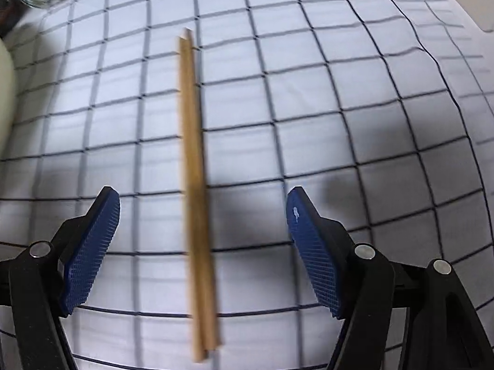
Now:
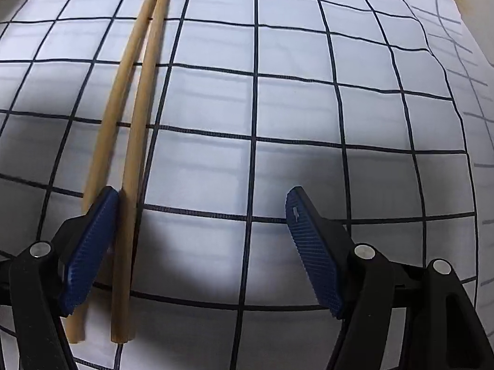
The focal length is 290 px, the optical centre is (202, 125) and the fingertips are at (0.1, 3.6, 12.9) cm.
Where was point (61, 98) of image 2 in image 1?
[121, 180]
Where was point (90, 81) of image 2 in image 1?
[143, 161]
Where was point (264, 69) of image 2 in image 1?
[280, 116]
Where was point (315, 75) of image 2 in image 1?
[323, 108]
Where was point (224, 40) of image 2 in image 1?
[241, 96]
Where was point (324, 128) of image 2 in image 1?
[338, 154]
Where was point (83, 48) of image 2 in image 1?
[127, 131]
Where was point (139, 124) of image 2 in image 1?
[195, 188]
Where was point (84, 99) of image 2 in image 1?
[143, 177]
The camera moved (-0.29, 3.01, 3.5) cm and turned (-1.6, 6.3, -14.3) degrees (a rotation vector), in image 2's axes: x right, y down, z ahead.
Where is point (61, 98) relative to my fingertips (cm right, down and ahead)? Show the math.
In image 1: (121, 180)
Lens distortion: too large to triangulate
Estimated depth ≈ 14.9 cm
Right of the camera ≈ -7.9 cm
Down from the camera ≈ -1.5 cm
From the fingertips = (right, down, depth) - fingertips = (-7.9, -1.5, 14.9) - (0.1, 3.6, 12.9) = (-8.0, -5.1, 2.0) cm
If I closed now, would that point be between the fingertips? no
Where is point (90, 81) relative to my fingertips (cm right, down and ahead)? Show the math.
In image 1: (143, 161)
Lens distortion: small
Without the rotation = (143, 161) rotated by (1.6, -6.3, 14.3) degrees = (103, 134)
Disparity in y = 134 - 81 = 53 px
Pixels from centre = 134 - 125 = 9 px
Depth = (focal length × move down - pixels from centre × move ahead) / disparity = (290 × 3.01 - 9 × 3.5) / 53 = (872.9 - 31.5) / 53 = 841.4 / 53 = 15.9 cm
Right of the camera ≈ -6.5 cm
Down from the camera ≈ -2.6 cm
From the fingertips = (right, down, depth) - fingertips = (-6.5, -2.6, 15.9) - (0.1, 3.6, 12.9) = (-6.6, -6.2, 3.0) cm
If I closed now, would that point be between the fingertips? no
